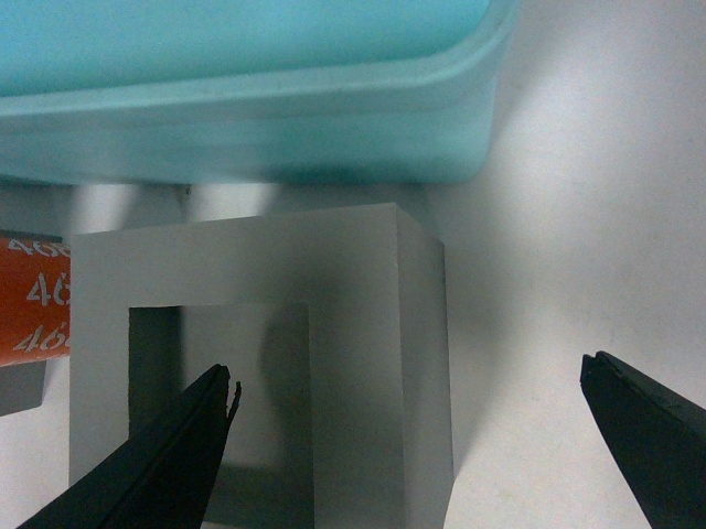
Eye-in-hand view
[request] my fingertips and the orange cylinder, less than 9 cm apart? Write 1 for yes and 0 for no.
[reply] 0
